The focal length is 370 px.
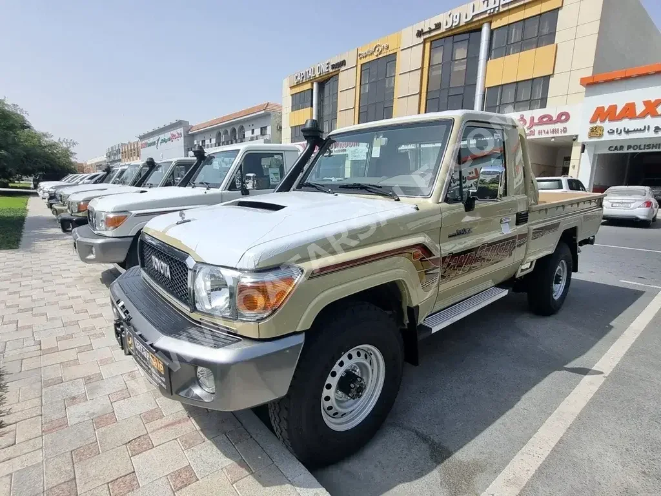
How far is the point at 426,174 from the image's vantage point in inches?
111

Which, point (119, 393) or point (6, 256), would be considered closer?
point (119, 393)

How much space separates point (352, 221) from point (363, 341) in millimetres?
734

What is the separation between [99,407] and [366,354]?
2.03 metres

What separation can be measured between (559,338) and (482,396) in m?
1.72

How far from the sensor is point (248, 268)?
1.84 meters

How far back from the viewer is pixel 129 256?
5.09 m

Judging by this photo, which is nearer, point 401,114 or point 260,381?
point 260,381

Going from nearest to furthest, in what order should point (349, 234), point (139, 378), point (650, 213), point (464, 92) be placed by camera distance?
1. point (349, 234)
2. point (139, 378)
3. point (650, 213)
4. point (464, 92)

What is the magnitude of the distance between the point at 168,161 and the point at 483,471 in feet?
29.0

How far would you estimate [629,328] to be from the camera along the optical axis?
4.45m

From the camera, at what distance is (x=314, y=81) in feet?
118

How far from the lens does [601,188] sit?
21.0 metres

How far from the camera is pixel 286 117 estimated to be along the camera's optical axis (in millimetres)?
40281

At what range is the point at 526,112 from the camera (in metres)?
22.0

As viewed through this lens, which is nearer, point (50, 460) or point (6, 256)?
point (50, 460)

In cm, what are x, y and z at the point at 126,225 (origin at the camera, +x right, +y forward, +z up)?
(-278, 505, 30)

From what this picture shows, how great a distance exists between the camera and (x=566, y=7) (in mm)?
20328

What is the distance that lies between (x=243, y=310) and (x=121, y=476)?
1254mm

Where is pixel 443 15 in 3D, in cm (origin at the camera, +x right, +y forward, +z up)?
(777, 2533, 1591)

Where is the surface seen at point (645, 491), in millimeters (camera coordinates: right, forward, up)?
(1801, 2109, -1388)

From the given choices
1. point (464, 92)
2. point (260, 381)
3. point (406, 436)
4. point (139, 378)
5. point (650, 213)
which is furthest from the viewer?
point (464, 92)

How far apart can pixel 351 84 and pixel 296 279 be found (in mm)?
33586
